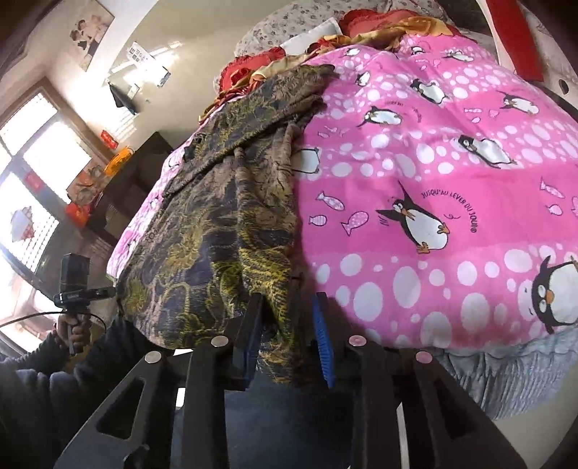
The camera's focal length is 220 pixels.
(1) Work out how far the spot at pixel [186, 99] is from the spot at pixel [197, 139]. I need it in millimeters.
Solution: I get 1340 millimeters.
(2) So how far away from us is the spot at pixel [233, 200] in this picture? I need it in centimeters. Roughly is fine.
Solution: 24 centimeters.
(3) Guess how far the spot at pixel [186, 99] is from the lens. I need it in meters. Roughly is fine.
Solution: 1.38 meters.
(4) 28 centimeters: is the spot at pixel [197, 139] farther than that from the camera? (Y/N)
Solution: Y
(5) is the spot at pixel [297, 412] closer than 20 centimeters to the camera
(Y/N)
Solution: Y
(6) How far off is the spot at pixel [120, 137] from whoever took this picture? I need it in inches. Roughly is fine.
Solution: 68 inches, roughly.
